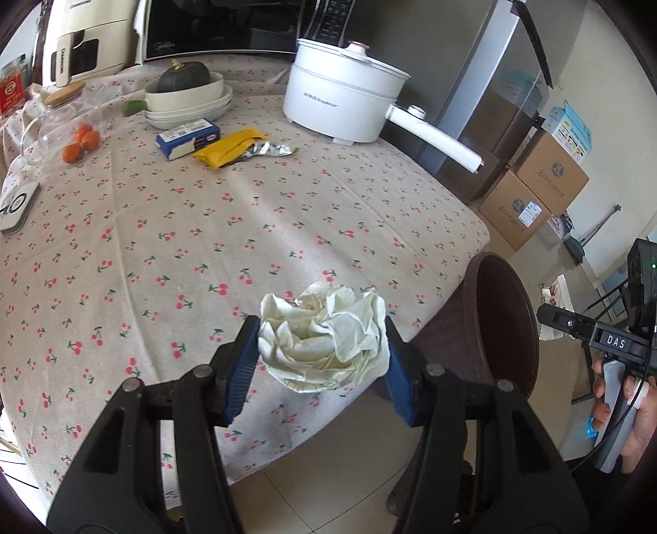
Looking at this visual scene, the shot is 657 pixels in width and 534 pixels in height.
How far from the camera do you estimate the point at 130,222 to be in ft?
0.730

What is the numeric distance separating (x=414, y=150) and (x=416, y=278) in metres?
0.487

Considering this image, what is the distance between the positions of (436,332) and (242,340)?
0.307 meters

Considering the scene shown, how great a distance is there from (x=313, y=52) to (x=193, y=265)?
39.1 cm

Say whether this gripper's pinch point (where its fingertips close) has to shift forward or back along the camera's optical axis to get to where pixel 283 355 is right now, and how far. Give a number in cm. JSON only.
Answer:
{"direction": "back", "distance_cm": 3.0}

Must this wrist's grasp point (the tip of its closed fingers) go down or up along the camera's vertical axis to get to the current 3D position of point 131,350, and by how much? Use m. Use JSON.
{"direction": "down", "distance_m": 0.039}

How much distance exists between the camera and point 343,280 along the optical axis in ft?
0.782

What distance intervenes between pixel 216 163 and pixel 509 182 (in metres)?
1.276

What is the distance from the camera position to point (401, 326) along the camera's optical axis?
221 mm

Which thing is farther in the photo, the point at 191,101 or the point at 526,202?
the point at 526,202

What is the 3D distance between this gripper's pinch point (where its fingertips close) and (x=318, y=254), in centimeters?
12.7

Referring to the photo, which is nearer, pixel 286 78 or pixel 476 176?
pixel 286 78

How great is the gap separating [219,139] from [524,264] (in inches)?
56.09

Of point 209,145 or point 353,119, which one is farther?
point 353,119

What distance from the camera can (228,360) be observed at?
0.257 feet

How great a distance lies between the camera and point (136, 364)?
0.148 metres

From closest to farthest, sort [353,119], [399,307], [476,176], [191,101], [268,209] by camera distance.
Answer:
[399,307] → [268,209] → [191,101] → [353,119] → [476,176]

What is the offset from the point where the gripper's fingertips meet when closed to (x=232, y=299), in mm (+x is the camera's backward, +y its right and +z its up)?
(-80, -74, -1)

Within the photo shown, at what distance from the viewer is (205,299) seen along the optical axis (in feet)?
0.666

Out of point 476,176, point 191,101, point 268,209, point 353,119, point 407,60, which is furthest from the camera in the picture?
point 476,176

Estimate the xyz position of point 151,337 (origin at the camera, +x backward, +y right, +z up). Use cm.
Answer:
(-16.6, -13.5, -6.4)

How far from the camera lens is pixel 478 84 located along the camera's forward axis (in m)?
0.383

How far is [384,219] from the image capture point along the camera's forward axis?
12.69 inches

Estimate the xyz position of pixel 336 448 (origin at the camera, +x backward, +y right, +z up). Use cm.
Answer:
(-39.5, 3.8, -37.5)

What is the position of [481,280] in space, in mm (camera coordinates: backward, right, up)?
(-391, 300, -40)

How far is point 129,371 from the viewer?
0.142 m

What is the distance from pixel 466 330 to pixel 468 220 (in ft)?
0.786
